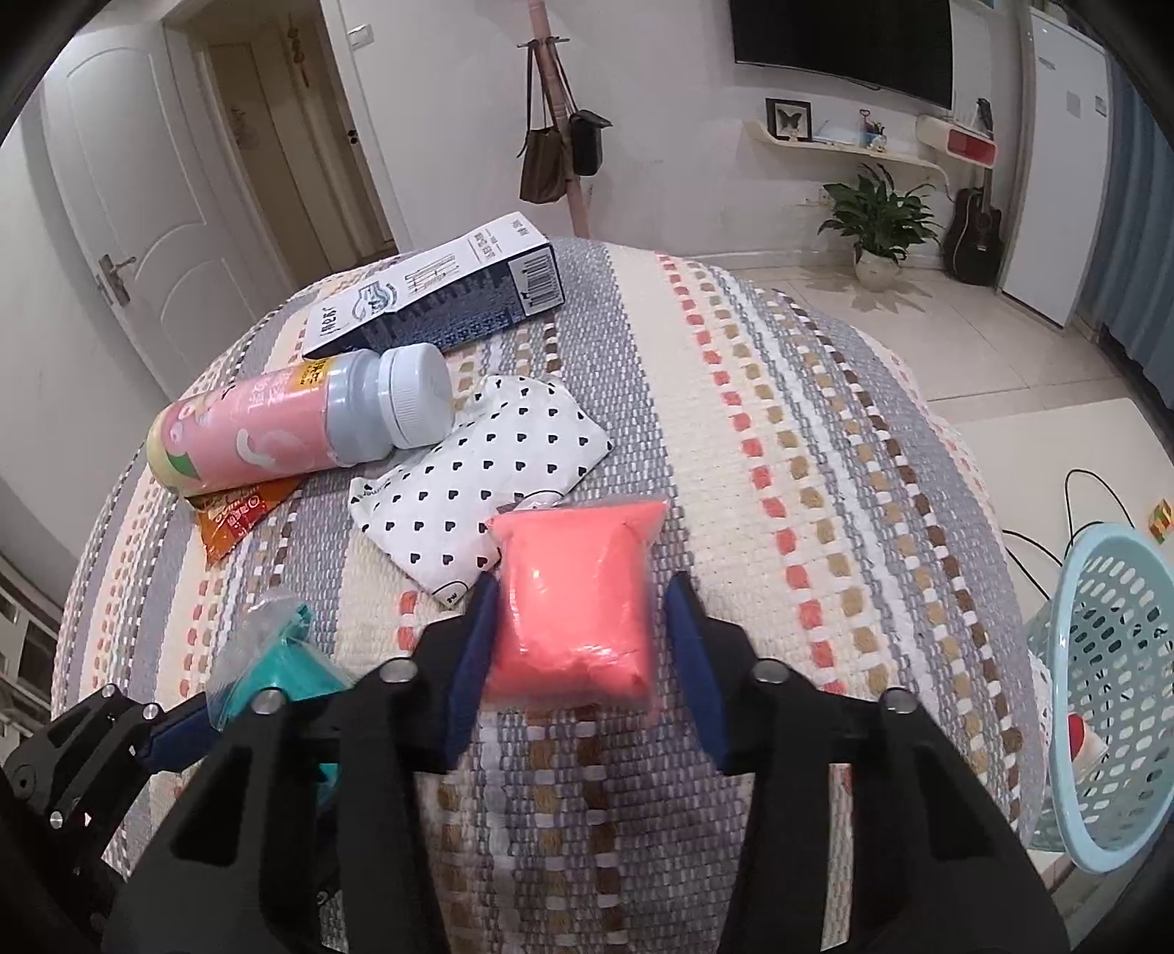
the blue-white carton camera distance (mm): 192
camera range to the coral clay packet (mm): 107
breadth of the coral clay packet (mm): 38
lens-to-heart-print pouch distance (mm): 151
